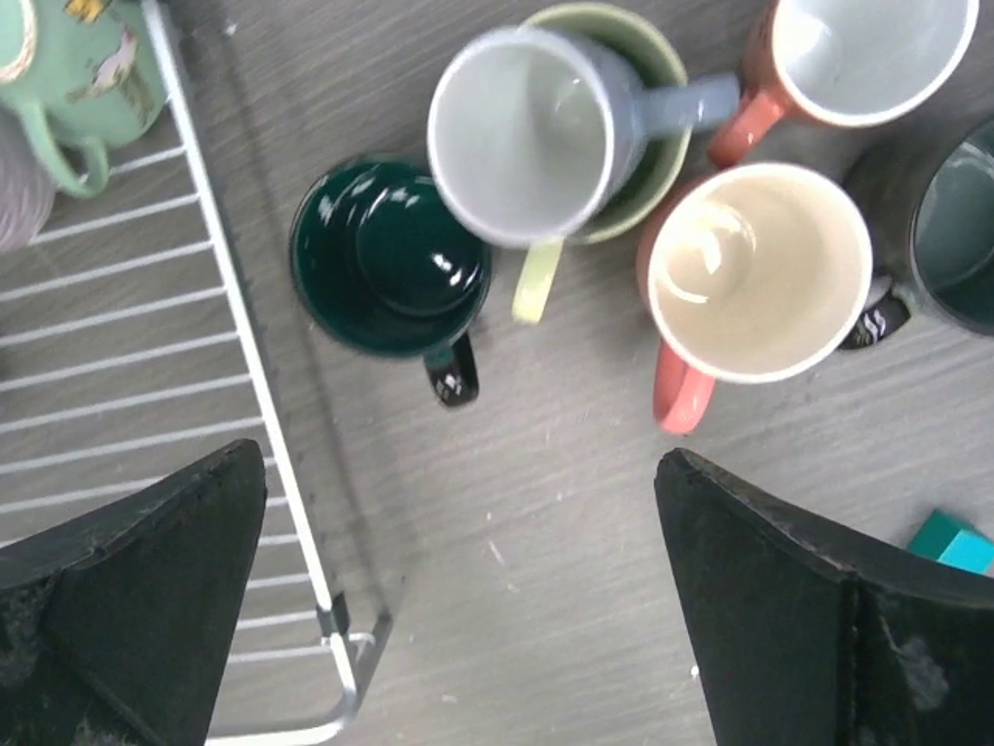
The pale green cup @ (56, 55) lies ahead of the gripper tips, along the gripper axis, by 0.19 m.
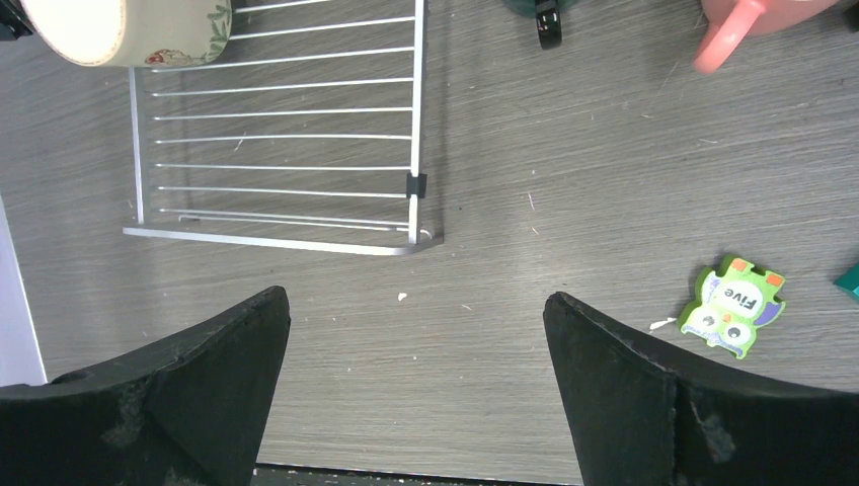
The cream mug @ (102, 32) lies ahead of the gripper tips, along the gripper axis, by 0.24 m.
